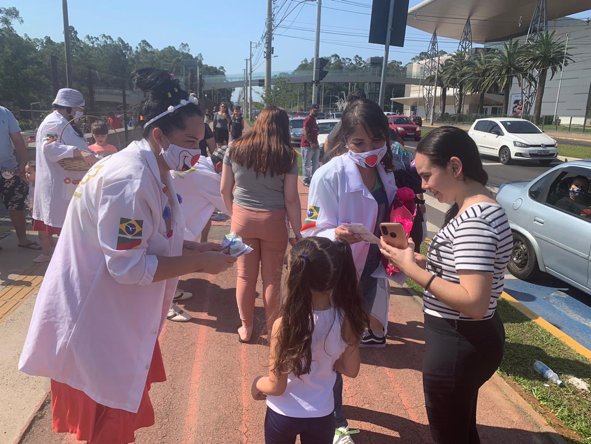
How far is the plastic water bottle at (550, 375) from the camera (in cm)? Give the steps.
Endpoints: (533, 362), (563, 386)
Actual size ≈ 30.6 cm
Size in the image = √((563 - 533)² + (386 - 362)²) = 38 px
Focal length ≈ 420 px
Distance = focal length × actual size / size in the image = 420 × 30.6 / 38 = 338.2 cm
